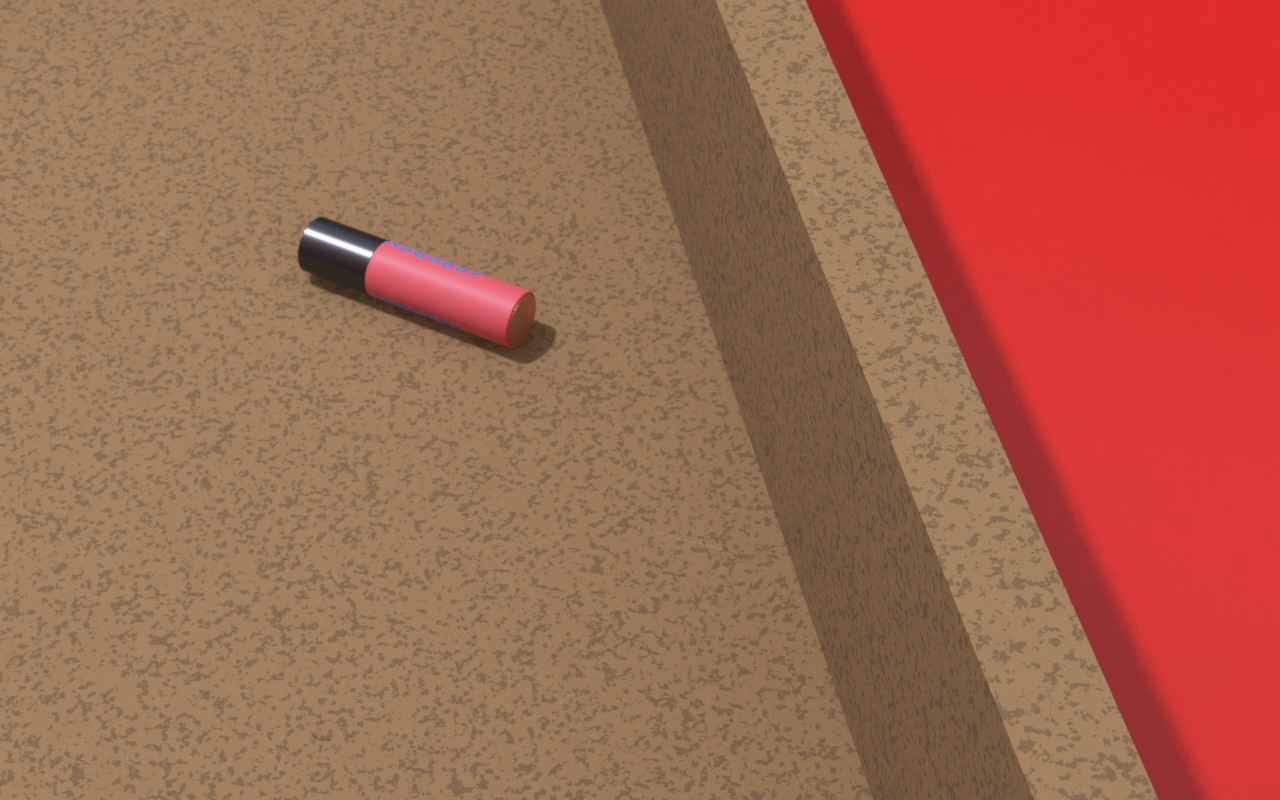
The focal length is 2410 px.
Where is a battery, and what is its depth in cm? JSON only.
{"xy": [417, 282], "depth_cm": 42.4}
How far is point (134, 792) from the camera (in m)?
0.36
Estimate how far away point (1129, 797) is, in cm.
27.2
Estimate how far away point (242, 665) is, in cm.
37.7
